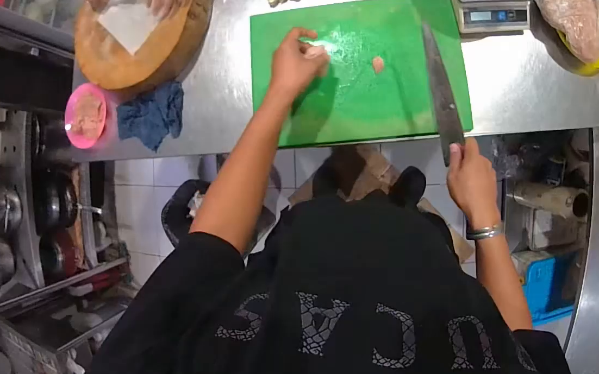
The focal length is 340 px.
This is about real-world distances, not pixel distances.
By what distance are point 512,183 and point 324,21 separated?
41.62 inches

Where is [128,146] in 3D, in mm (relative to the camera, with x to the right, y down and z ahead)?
(-417, -89, 734)

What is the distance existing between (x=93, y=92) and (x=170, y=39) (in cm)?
29.9

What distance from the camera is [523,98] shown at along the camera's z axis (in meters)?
0.554

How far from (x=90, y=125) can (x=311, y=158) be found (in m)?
0.935

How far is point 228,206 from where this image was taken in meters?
0.437

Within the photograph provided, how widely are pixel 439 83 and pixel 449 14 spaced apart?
0.684 ft

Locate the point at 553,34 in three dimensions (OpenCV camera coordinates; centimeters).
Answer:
(55.3, -31.0, 51.1)

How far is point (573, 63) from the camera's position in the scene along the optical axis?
51.7 centimetres

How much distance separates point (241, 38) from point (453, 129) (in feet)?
1.535

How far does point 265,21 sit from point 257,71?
4.44 inches

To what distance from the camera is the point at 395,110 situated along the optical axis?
2.002 ft

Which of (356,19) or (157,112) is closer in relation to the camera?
(356,19)

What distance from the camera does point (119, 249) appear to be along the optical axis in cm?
164.7

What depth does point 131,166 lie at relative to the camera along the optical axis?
1637 millimetres

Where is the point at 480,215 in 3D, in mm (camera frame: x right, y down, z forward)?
(258, 48, 431)

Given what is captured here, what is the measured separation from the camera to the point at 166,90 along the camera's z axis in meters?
0.685

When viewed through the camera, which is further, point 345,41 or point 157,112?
point 157,112

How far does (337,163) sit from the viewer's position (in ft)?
4.637

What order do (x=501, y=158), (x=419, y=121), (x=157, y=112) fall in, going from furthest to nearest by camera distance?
(x=501, y=158), (x=157, y=112), (x=419, y=121)

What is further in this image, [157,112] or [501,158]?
[501,158]

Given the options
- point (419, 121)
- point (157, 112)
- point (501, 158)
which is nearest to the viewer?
point (419, 121)

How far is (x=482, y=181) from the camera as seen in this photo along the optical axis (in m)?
0.445
